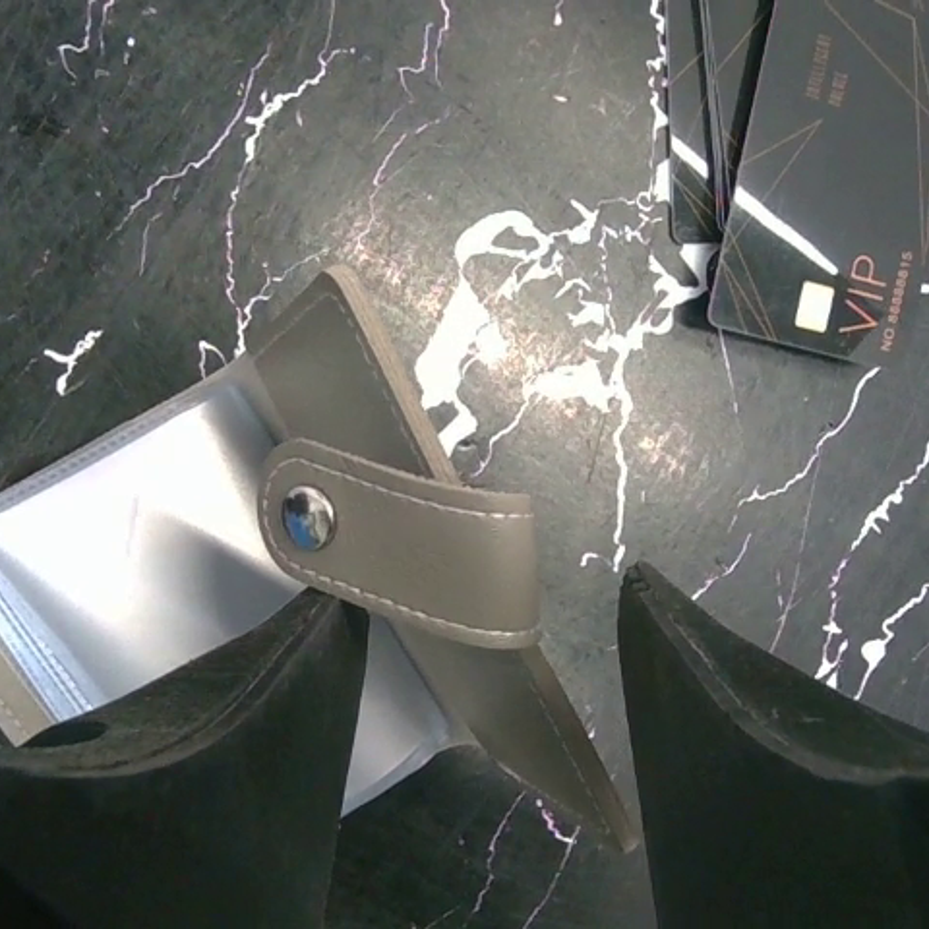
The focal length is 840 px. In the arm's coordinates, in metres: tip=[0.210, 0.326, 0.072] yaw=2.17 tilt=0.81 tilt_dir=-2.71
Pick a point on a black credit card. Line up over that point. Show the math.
Black credit card: pixel (736, 95)
Going straight down, the gripper lands at: (490, 580)
Offset right in the image ≈ 0.069 m
Offset up in the image ≈ 0.106 m
Image right, in the arm's axes = (cos(yaw), sin(yaw)) = (cos(2.17), sin(2.17)) = (-0.564, 0.826)
Image up, in the arm's axes = (-sin(yaw), cos(yaw)) = (-0.826, -0.564)
Move = offset right × image right + offset up × image up = 0.069 × (-0.564, 0.826) + 0.106 × (-0.826, -0.564) = (-0.126, -0.003) m
New position = tip + move = (0.210, 0.326) + (-0.126, -0.003) = (0.084, 0.323) m
Distance to move = √((-0.126)² + (-0.003)²) = 0.126 m
Lined up before the move (within 0.02 m)? 0.126 ≥ 0.02, so no
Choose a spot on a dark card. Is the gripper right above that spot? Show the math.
Dark card: pixel (883, 82)
Going straight down, the gripper lands at: (490, 580)
Offset right in the image ≈ 0.104 m
Offset up in the image ≈ 0.110 m
Image right, in the arm's axes = (cos(yaw), sin(yaw)) = (cos(2.17), sin(2.17)) = (-0.564, 0.826)
Image up, in the arm's axes = (-sin(yaw), cos(yaw)) = (-0.826, -0.564)
Move = offset right × image right + offset up × image up = 0.104 × (-0.564, 0.826) + 0.110 × (-0.826, -0.564) = (-0.150, 0.024) m
New position = tip + move = (0.210, 0.326) + (-0.150, 0.024) = (0.060, 0.350) m
Distance to move = √((-0.150)² + 0.024²) = 0.152 m
Lined up (within 0.02 m)? 0.152 ≥ 0.02, so no
